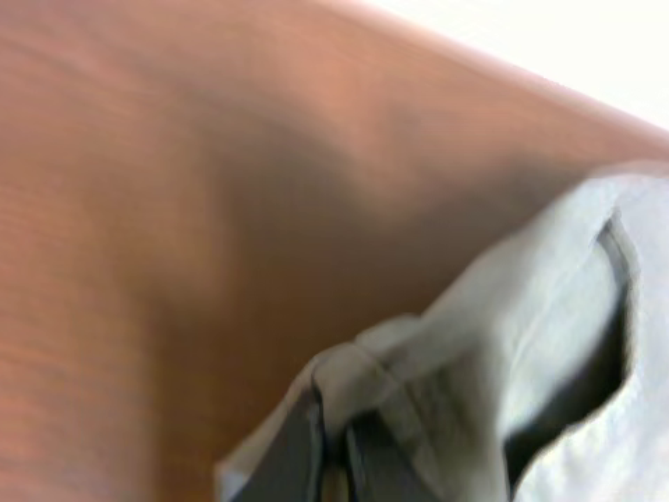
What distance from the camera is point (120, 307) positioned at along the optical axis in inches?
7.42

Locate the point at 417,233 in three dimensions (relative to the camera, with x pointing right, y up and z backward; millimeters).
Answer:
(45, 10, -249)

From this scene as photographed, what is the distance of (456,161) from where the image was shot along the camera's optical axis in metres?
0.278

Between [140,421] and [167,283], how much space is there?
57 millimetres

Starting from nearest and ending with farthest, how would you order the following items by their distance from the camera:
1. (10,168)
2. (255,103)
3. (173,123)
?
(10,168)
(173,123)
(255,103)

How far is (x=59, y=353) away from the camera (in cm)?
17.5

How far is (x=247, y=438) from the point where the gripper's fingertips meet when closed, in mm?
104

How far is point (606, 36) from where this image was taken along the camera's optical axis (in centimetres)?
30.4

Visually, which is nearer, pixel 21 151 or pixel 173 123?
pixel 21 151

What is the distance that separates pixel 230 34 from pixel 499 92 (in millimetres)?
185

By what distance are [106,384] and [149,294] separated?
3.9 cm

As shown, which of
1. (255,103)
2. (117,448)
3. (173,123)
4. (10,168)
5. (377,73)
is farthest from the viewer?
(377,73)

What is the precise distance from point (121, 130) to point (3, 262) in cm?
8.0

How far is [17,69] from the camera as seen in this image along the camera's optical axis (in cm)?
21.5

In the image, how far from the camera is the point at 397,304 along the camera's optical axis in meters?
0.228

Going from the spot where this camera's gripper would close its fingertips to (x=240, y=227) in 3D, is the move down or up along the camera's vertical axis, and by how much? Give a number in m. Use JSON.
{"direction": "up", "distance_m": 0.045}

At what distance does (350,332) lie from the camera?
21.5 cm

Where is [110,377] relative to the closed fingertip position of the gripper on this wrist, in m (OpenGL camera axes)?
(-0.087, -0.016, -0.082)

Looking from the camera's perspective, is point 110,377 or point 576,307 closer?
point 110,377

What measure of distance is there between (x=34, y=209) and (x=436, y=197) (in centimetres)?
20.1

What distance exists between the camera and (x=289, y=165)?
240mm

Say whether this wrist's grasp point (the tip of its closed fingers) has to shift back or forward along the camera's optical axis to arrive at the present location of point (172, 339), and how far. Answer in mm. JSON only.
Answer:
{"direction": "forward", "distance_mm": 94}

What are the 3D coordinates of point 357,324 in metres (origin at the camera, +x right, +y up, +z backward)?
(0.011, -0.035, -0.218)

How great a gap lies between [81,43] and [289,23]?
0.119 meters

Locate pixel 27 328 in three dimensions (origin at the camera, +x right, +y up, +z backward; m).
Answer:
(-0.120, -0.030, -0.175)

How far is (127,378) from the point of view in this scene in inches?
7.05

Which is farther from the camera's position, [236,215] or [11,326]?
[236,215]
